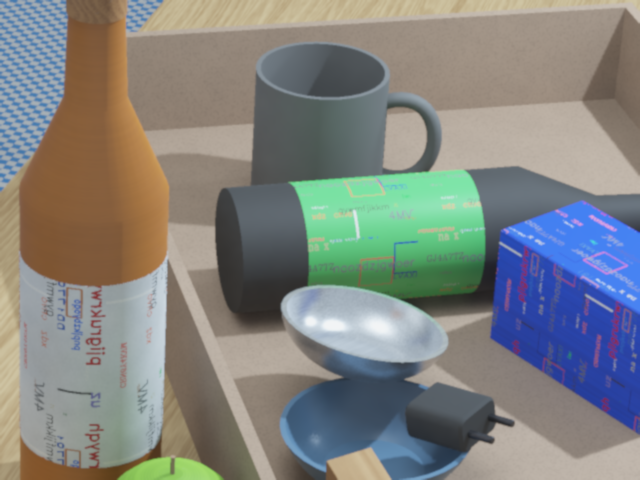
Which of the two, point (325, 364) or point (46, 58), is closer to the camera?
point (325, 364)

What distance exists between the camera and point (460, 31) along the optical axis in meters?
1.797

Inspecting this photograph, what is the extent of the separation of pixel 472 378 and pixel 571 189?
153 millimetres

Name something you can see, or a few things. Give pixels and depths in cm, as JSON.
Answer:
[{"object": "plug", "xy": [453, 417], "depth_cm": 138.2}]

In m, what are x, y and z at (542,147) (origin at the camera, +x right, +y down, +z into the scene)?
(0.154, -0.064, 1.782)

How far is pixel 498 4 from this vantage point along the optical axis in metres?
2.001

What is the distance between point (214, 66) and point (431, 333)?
0.364 meters

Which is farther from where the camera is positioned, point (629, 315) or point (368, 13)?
point (368, 13)

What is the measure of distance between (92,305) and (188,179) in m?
0.421

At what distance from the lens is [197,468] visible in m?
1.305

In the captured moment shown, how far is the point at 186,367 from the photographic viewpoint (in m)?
1.446

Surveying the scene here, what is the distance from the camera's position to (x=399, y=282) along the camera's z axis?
155.3 cm

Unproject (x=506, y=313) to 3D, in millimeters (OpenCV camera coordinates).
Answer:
(111, 44, 1535)

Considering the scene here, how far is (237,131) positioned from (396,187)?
24.8cm

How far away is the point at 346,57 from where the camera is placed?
168.5 centimetres

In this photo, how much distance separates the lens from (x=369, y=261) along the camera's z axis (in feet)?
5.049

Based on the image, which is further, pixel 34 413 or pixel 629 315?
pixel 629 315

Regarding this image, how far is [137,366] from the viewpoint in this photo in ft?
4.357
